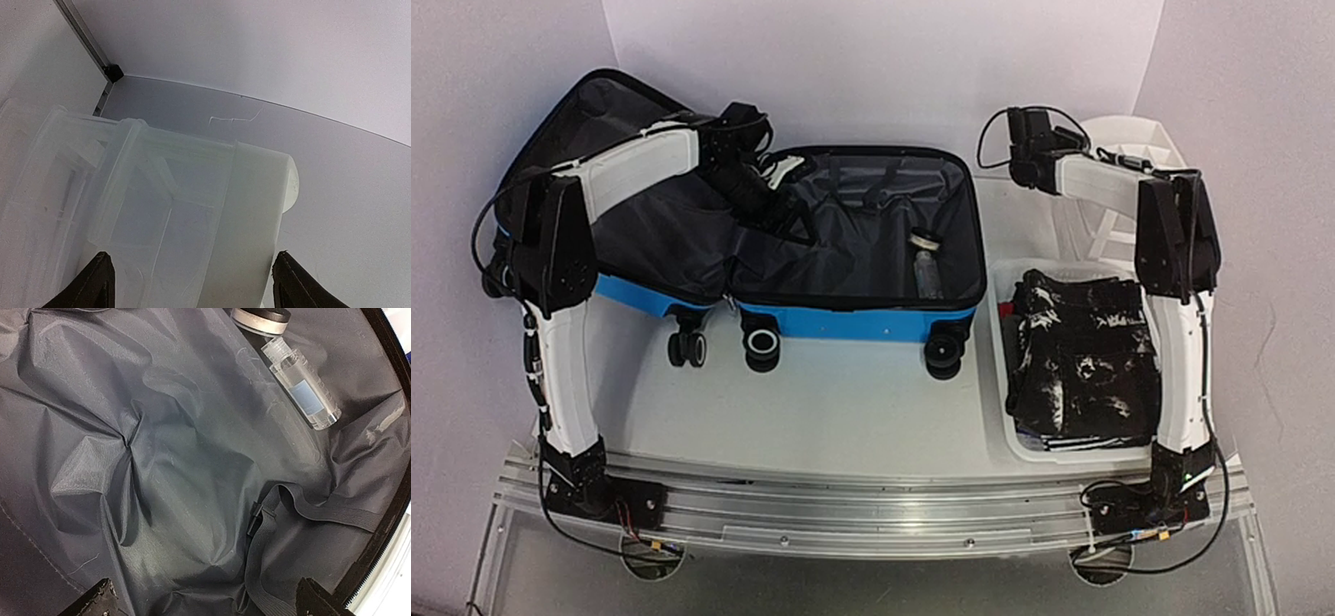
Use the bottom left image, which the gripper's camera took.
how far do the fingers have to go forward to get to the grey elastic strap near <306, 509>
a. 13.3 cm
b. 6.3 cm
a
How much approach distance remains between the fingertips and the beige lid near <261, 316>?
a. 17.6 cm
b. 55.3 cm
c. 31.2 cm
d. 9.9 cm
a
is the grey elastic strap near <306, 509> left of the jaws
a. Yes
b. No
b
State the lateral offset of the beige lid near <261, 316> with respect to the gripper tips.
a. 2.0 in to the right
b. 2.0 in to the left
a
